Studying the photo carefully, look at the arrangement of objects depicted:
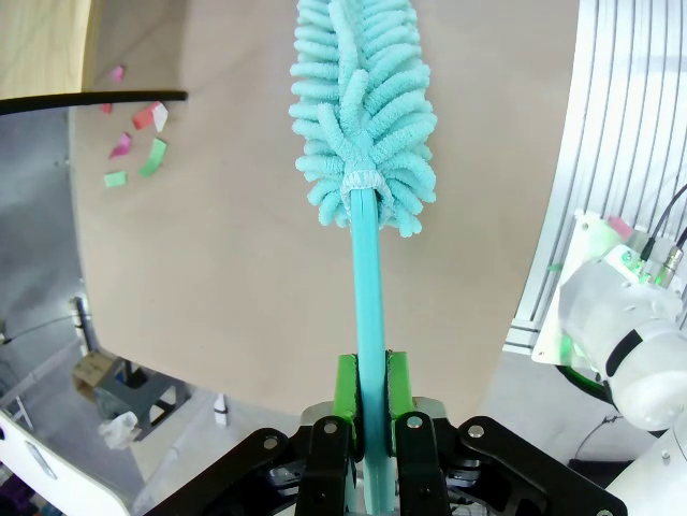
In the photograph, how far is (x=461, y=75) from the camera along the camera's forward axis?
12.84 inches

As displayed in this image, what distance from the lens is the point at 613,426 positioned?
1403mm

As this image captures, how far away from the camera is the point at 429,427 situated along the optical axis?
0.10m

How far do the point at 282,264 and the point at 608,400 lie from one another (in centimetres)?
41.8

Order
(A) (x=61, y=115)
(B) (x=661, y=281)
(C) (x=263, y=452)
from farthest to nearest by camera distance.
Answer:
(A) (x=61, y=115)
(B) (x=661, y=281)
(C) (x=263, y=452)

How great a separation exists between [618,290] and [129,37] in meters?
0.68

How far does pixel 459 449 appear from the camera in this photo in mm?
93

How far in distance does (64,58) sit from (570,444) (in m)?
2.04

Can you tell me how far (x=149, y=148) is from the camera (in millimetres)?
414

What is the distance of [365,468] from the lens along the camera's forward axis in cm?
12.4

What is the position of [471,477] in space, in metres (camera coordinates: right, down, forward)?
(0.033, 0.058, 0.091)

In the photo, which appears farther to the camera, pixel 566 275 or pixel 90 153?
pixel 566 275

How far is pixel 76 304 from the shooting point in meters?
1.80

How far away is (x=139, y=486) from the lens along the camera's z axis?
8.116 ft

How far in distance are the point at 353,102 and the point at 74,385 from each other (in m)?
2.44

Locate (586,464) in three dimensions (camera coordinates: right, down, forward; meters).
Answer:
(1.161, 0.976, 1.477)

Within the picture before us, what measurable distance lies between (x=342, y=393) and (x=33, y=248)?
244.1 cm

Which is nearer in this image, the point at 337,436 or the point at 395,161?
the point at 337,436

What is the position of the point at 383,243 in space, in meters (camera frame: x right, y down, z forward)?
(0.036, -0.022, 0.401)

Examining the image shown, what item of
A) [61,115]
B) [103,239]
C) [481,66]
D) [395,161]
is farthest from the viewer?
[61,115]

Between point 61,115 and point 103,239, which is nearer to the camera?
point 103,239

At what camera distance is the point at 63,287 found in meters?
1.78

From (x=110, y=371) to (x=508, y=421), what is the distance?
181.0 cm
